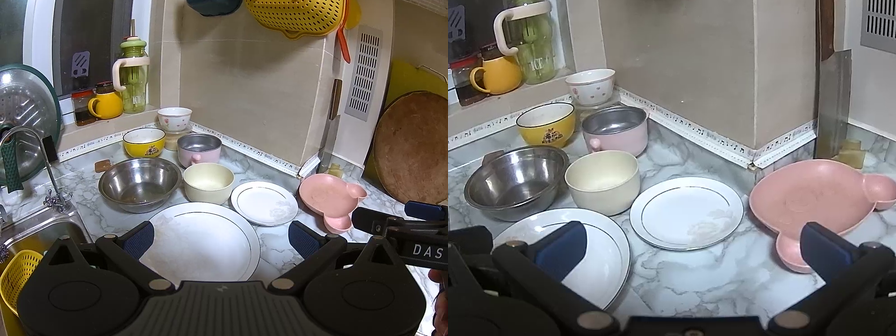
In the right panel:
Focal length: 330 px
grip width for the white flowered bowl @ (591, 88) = 3.7 inches
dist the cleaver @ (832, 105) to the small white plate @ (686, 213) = 11.8 inches
